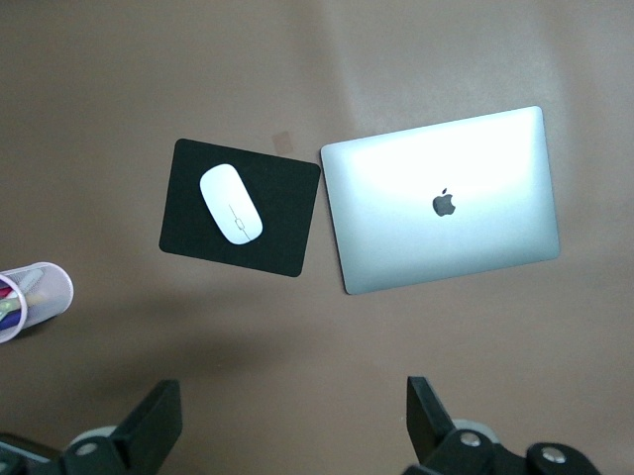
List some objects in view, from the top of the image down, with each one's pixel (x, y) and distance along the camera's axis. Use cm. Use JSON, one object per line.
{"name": "black mouse pad", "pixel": [282, 190], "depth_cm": 53.4}
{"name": "silver laptop", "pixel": [475, 195], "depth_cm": 52.3}
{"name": "white computer mouse", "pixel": [226, 197], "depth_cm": 51.5}
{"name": "pen", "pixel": [32, 277], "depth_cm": 51.8}
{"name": "white pen holder", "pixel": [37, 293], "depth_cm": 51.5}
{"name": "pen", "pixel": [7, 305], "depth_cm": 46.1}
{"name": "pen", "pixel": [12, 320], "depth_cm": 47.5}

